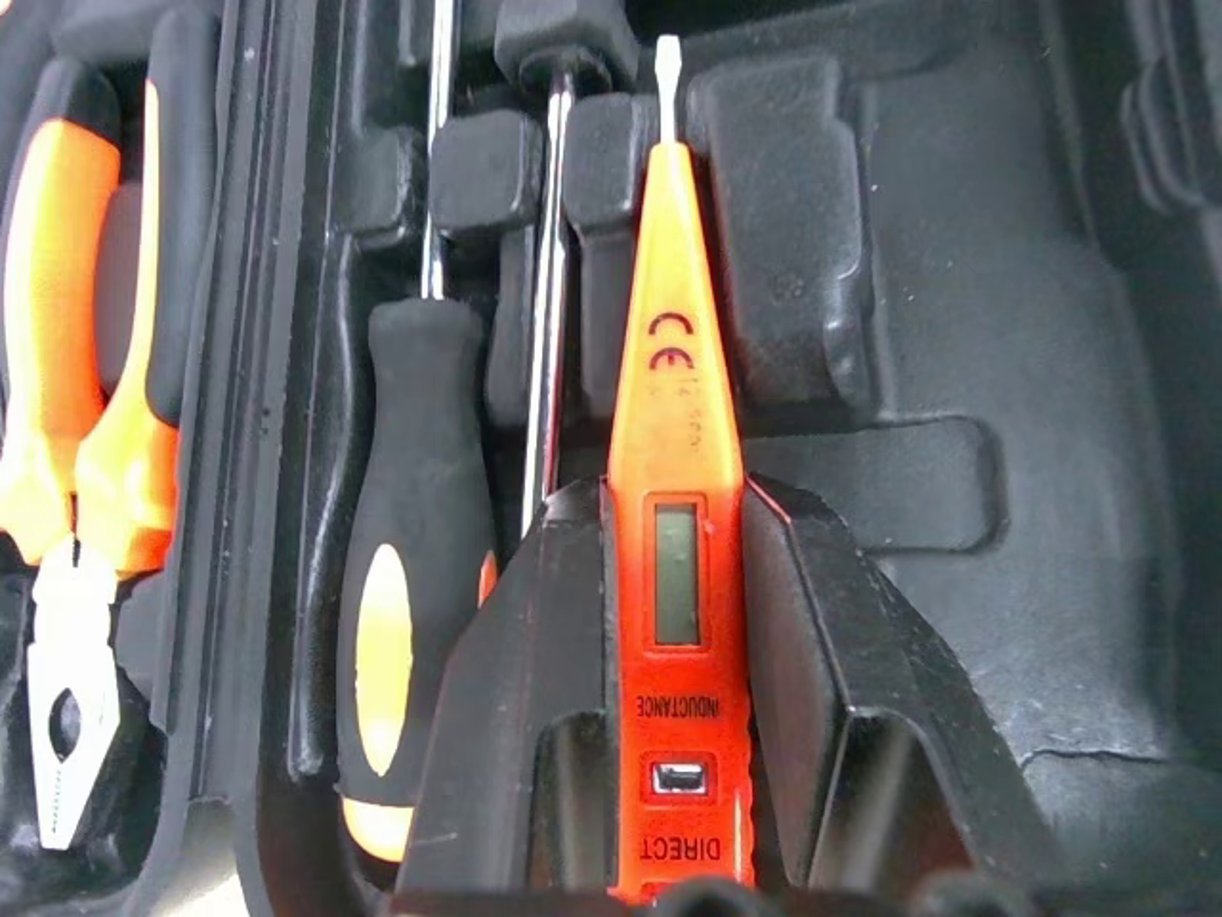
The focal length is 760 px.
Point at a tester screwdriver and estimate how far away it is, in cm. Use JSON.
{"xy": [673, 480], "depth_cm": 9.1}
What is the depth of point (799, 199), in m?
0.100
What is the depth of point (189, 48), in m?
0.134
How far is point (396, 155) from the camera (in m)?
0.122
